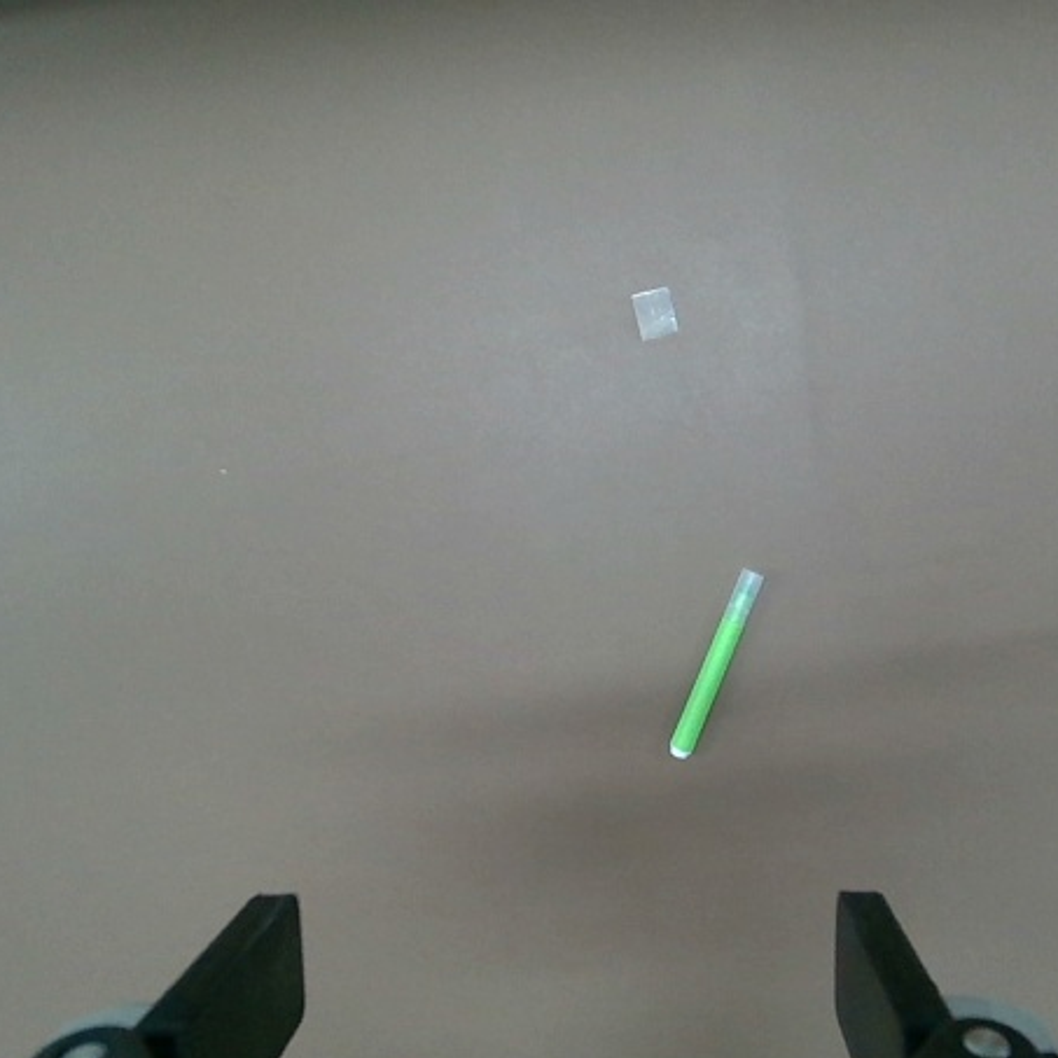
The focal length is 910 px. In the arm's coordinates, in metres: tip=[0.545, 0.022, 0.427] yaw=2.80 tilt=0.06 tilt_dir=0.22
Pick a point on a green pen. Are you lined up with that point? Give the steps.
Green pen: at (732, 624)
Going straight down, the gripper lands at: (649, 584)
Error right in the picture ≈ 0.053 m
Error up in the picture ≈ -0.025 m
Picture right, in the arm's axes = (cos(yaw), sin(yaw)) = (cos(2.80), sin(2.80)) = (-0.942, 0.335)
Picture up, in the arm's axes = (-sin(yaw), cos(yaw)) = (-0.335, -0.942)
Move = error right × picture right + error up × picture up = 0.053 × (-0.942, 0.335) + (-0.025) × (-0.335, -0.942) = (-0.042, 0.041) m
Goal = tip + move = (0.545, 0.022) + (-0.042, 0.041) = (0.503, 0.063) m
Length of the move = √((-0.042)² + 0.041²) = 0.059 m
Lined up (within 0.02 m)? 0.059 ≥ 0.02, so no
